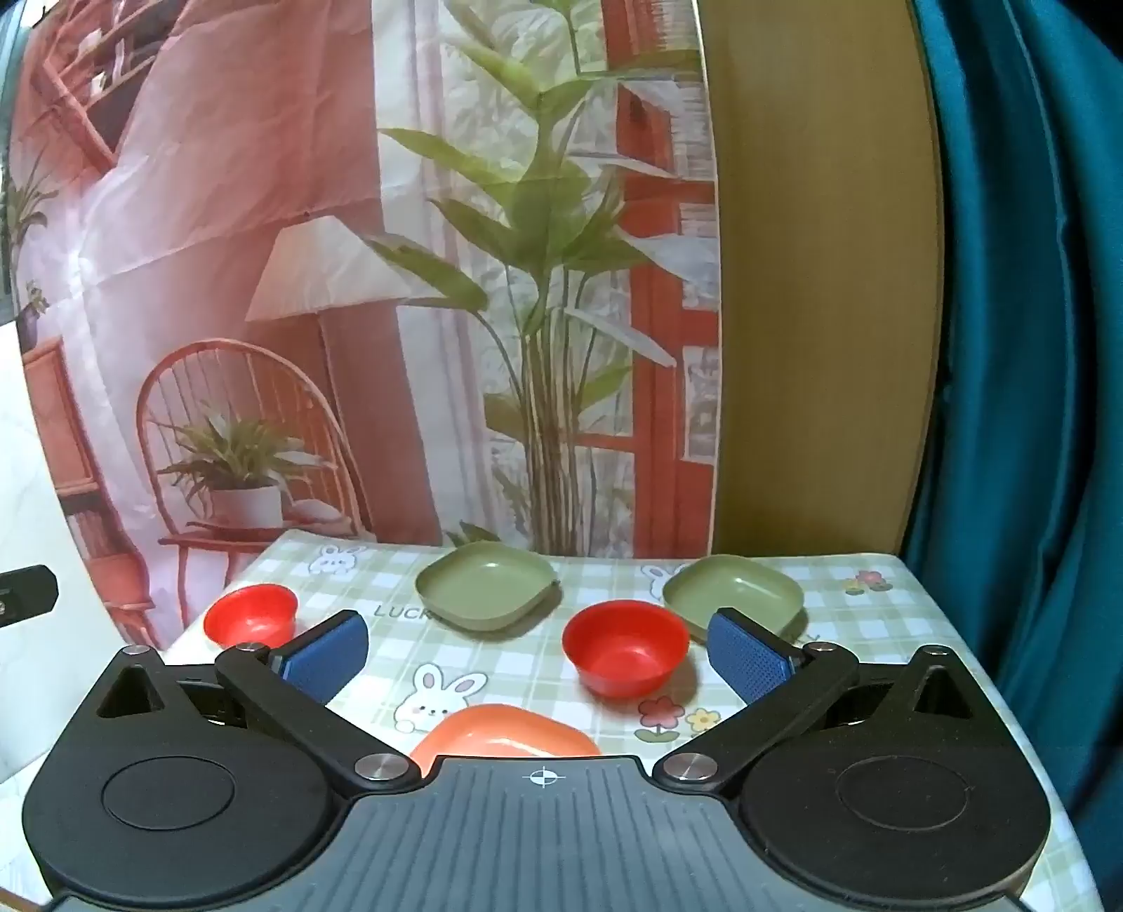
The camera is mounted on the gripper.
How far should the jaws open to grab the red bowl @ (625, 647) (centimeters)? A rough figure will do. 11 centimeters or so.
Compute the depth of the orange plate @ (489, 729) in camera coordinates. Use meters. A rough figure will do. Looks like 0.39 meters.
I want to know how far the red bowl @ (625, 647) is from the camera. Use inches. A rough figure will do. I'd estimate 20 inches.
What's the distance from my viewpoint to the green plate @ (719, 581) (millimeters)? About 598 millimeters.
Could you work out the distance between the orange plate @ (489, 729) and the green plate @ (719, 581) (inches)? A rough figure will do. Around 13 inches, point to point.
